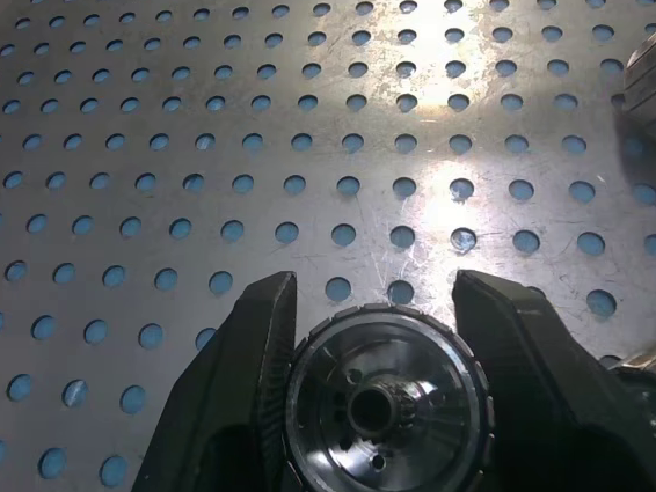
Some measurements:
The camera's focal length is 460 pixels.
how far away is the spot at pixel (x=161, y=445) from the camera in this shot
2.4 inches.
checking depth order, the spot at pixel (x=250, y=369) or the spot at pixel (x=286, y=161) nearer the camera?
The spot at pixel (x=250, y=369).
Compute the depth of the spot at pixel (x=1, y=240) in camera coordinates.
6.2 inches.
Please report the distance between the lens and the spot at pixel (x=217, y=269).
5.7 inches.
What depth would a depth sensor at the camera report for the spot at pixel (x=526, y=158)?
5.9 inches.
